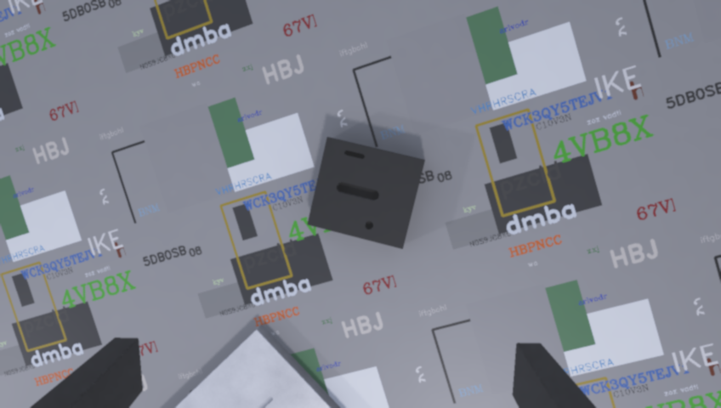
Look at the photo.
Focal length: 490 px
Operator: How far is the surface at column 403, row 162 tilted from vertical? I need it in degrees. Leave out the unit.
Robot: 90
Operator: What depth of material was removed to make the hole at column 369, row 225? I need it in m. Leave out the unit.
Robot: 0.006
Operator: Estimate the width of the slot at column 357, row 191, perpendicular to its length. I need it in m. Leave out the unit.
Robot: 0.009
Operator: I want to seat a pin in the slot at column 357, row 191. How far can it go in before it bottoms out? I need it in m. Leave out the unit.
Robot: 0.008
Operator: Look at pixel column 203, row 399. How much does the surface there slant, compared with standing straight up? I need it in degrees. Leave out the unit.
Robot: 90
